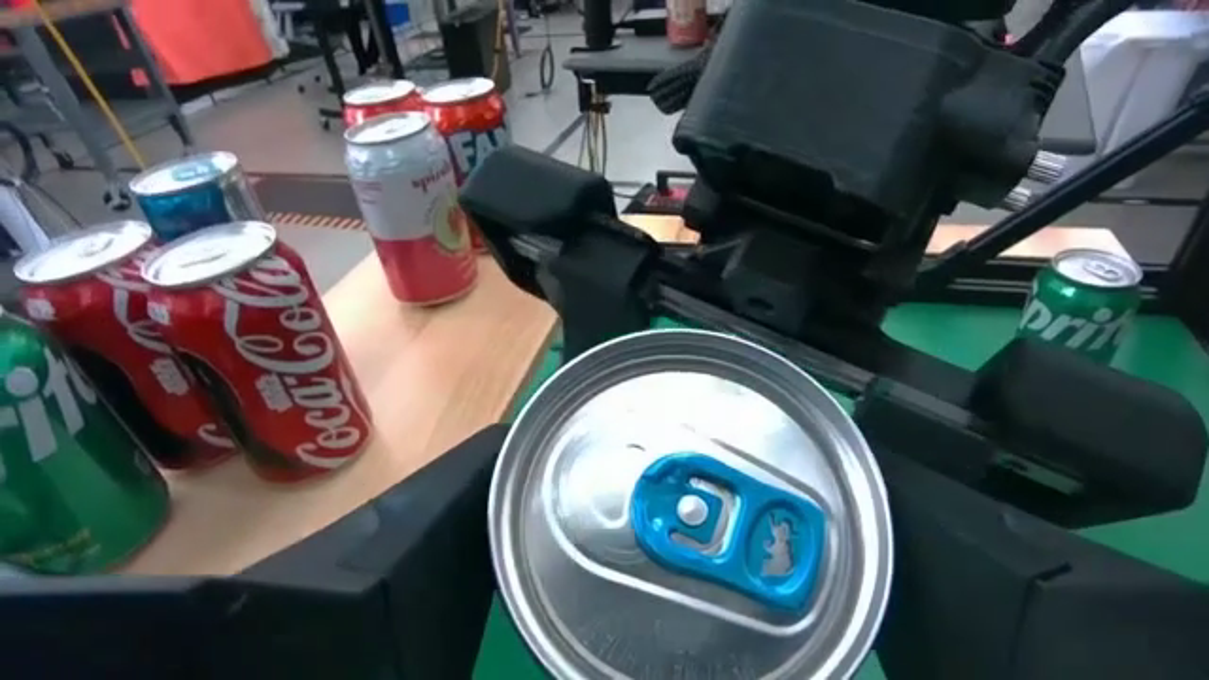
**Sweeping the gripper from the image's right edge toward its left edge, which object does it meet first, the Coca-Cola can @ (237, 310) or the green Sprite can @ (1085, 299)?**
the green Sprite can

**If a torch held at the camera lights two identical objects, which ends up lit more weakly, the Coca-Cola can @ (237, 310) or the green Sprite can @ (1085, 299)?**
the green Sprite can

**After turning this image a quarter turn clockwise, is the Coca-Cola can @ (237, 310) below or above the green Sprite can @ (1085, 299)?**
above

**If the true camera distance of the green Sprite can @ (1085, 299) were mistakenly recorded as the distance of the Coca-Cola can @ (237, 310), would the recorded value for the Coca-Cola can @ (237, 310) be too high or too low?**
too high

